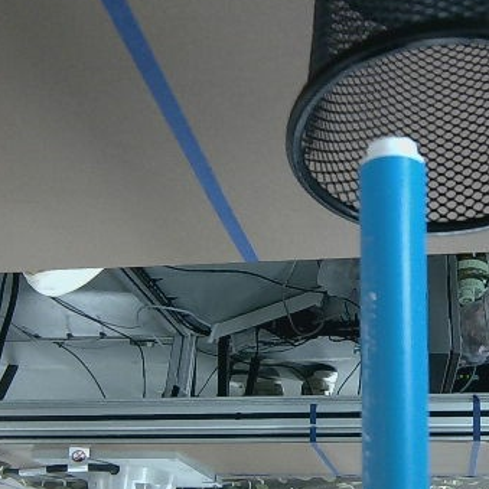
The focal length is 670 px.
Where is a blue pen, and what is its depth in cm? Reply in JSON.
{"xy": [394, 388], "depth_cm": 13.9}
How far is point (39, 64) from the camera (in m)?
0.29
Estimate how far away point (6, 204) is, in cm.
39.7
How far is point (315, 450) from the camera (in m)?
1.06
